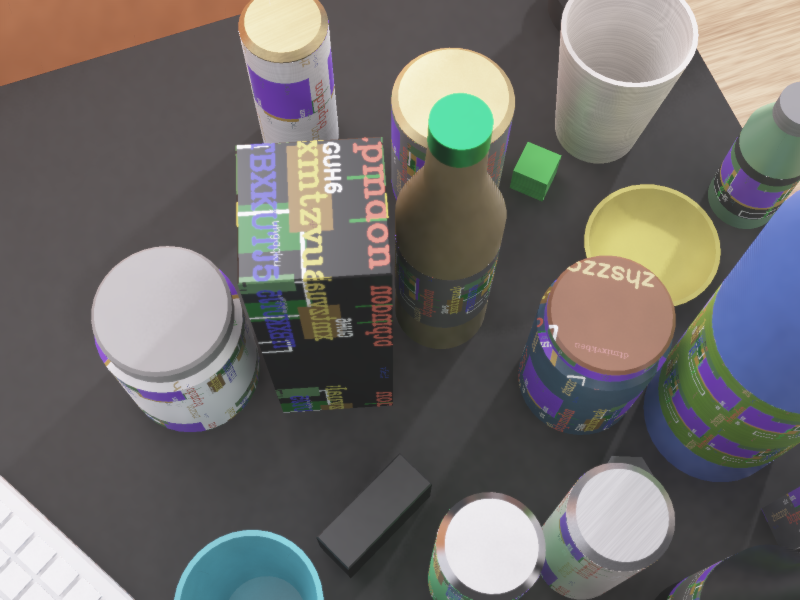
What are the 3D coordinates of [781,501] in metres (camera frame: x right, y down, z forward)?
(0.222, 0.117, 0.612)

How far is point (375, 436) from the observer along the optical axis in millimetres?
660

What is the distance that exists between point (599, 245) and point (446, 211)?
0.206 meters

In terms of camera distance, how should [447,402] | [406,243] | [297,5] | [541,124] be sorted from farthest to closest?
1. [541,124]
2. [447,402]
3. [297,5]
4. [406,243]

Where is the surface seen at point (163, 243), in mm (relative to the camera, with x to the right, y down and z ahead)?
(-160, -38, 708)

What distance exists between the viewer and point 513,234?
71.2 centimetres

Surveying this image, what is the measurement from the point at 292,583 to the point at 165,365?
0.156 meters

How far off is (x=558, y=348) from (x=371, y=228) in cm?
14.0

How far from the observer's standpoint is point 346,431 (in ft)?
2.168

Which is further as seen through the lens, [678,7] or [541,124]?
[541,124]

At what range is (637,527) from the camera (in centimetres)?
50.7

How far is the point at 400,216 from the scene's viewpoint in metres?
0.556

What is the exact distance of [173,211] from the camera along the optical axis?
2.354ft

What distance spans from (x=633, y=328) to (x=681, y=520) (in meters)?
0.153

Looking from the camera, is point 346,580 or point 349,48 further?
point 349,48

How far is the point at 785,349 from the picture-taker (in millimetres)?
458

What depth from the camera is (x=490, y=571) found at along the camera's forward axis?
0.498 meters
